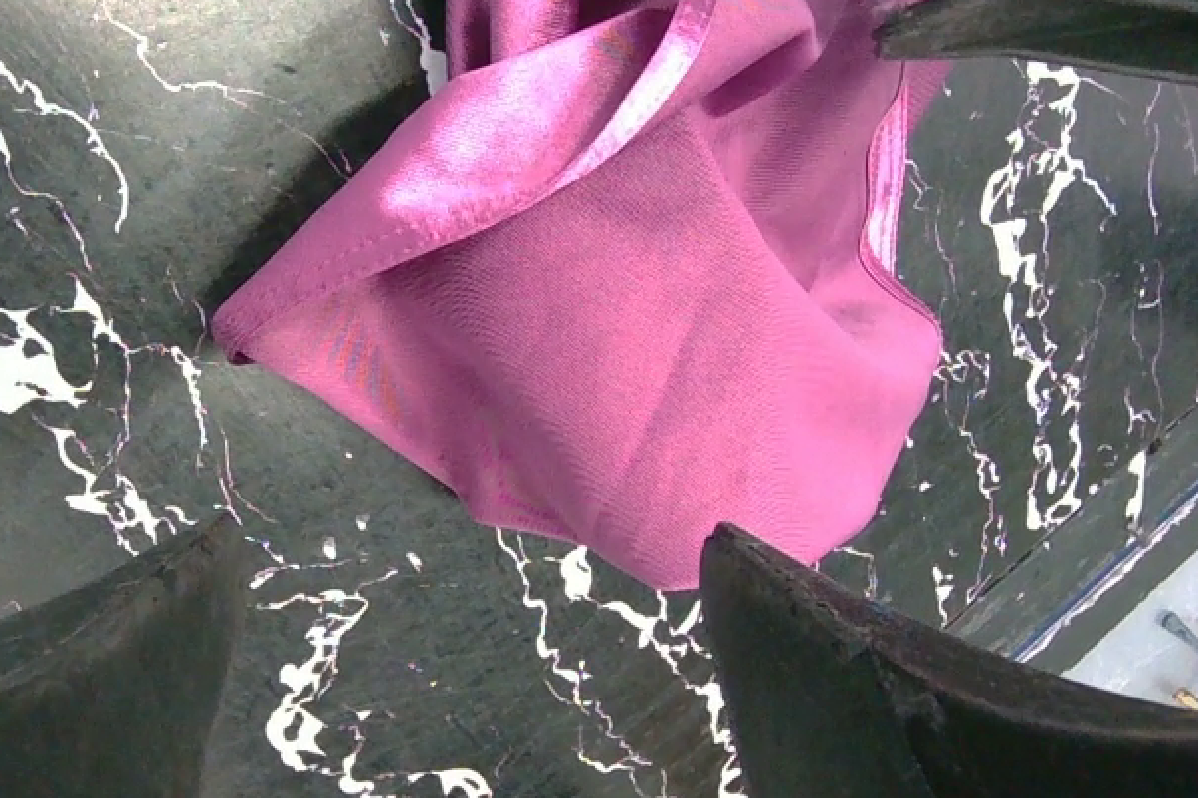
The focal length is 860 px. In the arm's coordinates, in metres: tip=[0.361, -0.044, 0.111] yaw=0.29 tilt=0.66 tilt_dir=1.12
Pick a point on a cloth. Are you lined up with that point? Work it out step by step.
Cloth: pixel (584, 299)
Where the gripper would land if lowered vertically: (326, 385)
Offset right in the image ~ 0.041 m
Offset up in the image ~ 0.029 m
Image right, in the arm's axes = (cos(yaw), sin(yaw)) = (cos(0.29), sin(0.29)) = (0.958, 0.286)
Image up, in the arm's axes = (-sin(yaw), cos(yaw)) = (-0.286, 0.958)
Move = offset right * image right + offset up * image up = 0.041 * (0.958, 0.286) + 0.029 * (-0.286, 0.958) = (0.031, 0.040) m
New position = tip + move = (0.361, -0.044) + (0.031, 0.040) = (0.392, -0.004) m
Distance to move = sqrt(0.031**2 + 0.040**2) = 0.051 m
Lined up (within 0.02 m)? 0.051 >= 0.02, so no
